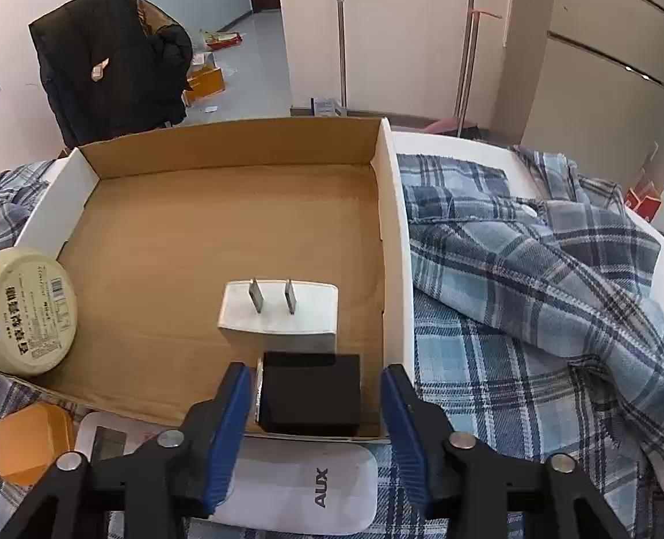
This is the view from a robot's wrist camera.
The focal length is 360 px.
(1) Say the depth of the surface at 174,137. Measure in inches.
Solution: 9 inches.
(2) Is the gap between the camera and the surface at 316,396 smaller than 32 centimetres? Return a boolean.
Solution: True
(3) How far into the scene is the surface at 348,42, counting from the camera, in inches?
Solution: 50 inches.
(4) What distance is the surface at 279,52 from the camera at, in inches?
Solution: 90 inches.
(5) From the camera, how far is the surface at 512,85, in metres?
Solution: 1.06 metres.
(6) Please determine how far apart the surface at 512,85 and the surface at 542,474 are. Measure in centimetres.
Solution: 138 centimetres.
